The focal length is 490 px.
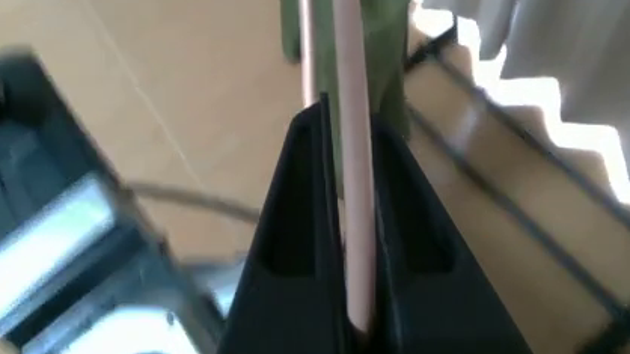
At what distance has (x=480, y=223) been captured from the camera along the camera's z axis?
107.2 cm

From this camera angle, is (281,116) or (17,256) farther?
(281,116)

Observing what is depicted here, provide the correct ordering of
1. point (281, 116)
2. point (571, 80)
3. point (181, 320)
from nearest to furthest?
1. point (181, 320)
2. point (571, 80)
3. point (281, 116)

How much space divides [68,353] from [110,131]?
3.489 feet

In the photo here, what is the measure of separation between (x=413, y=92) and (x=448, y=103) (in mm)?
90

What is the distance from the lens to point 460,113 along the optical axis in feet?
3.832

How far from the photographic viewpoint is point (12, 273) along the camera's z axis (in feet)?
1.361

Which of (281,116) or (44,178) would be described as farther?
(281,116)

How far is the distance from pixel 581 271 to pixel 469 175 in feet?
0.942

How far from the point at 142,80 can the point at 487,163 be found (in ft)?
3.169

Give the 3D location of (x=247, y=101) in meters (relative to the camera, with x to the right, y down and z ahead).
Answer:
(-0.178, -0.201, 1.308)

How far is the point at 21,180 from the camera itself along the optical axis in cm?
44.7

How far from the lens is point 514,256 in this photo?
1034 millimetres

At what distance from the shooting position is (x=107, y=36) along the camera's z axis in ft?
4.909

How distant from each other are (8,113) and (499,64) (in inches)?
40.64

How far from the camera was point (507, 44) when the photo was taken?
110.7 cm

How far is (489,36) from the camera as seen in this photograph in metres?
1.117

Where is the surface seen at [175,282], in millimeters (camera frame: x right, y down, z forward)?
(-116, 88, 418)

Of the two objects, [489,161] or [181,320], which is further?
[489,161]

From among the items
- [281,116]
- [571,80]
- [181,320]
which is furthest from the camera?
[281,116]

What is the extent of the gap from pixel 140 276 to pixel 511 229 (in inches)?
33.22

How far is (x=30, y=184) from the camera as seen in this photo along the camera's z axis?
44.5 centimetres

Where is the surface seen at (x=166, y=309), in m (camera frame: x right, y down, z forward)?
(-0.120, 0.108, 0.407)
